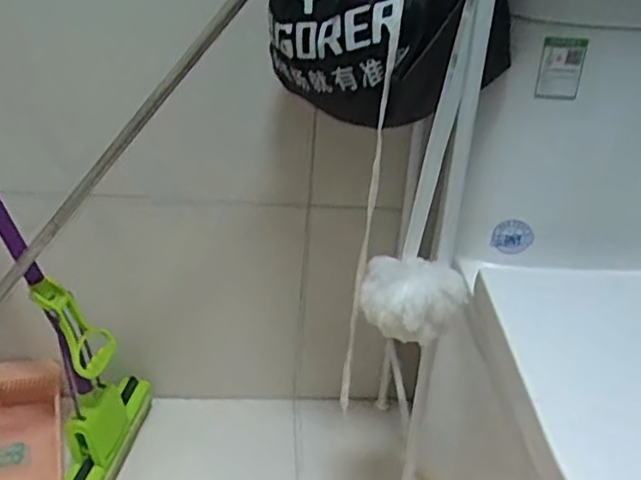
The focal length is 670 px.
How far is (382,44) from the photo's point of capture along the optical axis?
64.3cm

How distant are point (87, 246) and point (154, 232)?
12.5 cm

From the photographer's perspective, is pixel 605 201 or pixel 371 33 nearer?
pixel 371 33

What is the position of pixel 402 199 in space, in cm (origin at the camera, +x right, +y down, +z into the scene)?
(12.2, -6.1, 101.0)

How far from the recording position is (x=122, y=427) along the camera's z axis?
1075 millimetres

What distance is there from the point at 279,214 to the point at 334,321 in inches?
10.76

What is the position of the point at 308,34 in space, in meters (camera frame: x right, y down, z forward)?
(-0.012, -0.206, 0.675)

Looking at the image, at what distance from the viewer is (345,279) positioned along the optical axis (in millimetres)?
1173

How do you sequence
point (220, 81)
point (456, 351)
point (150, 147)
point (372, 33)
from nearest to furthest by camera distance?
point (372, 33) → point (456, 351) → point (220, 81) → point (150, 147)

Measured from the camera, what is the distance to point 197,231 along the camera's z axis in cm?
114.7

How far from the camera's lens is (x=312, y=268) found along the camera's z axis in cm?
117.6

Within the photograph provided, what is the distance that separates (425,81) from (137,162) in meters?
0.521

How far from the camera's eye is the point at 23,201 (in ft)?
3.416

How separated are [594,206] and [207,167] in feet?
2.041

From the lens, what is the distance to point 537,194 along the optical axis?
3.348ft

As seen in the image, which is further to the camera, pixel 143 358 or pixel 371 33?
pixel 143 358

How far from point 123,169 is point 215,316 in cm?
34.3

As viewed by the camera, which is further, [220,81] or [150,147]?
[150,147]

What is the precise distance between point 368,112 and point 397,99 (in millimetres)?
74

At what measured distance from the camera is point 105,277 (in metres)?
1.212

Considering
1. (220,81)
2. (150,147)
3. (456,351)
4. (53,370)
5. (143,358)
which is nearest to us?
(456,351)

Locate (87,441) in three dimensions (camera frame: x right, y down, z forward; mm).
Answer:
(-344, 298, 999)

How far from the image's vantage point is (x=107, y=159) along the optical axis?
86.5cm
